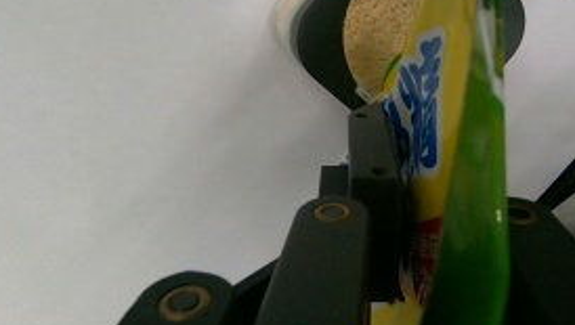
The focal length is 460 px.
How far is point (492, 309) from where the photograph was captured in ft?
0.210

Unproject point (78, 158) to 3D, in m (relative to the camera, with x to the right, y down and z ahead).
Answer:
(-0.102, -0.003, 0.241)

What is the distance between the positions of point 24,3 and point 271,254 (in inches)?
6.99

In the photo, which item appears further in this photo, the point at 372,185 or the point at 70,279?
the point at 70,279

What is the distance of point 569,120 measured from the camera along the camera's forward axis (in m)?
0.278

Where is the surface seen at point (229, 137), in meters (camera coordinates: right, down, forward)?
(-0.030, -0.014, 0.249)

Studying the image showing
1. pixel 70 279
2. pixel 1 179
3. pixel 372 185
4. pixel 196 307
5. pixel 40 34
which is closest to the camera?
pixel 196 307

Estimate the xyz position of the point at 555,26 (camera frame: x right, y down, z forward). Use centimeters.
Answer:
(16.1, -8.2, 25.1)

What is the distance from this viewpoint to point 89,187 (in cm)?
24.8

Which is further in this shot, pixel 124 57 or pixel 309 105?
pixel 309 105

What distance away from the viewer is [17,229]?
251 millimetres

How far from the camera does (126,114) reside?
0.775 ft

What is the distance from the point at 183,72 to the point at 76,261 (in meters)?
0.118

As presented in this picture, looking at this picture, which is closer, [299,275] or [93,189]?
[299,275]

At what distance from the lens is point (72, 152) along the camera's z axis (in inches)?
9.43

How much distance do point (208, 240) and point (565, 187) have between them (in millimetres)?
274

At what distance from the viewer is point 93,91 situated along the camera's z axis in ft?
0.755

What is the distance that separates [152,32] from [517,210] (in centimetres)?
19.4

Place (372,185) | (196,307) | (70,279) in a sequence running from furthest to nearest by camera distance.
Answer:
(70,279) > (372,185) > (196,307)

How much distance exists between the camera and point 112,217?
0.256m

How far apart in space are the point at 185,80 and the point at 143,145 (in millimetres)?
40

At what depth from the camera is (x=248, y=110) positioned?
9.63 inches

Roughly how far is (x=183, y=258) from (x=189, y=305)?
21.4 centimetres
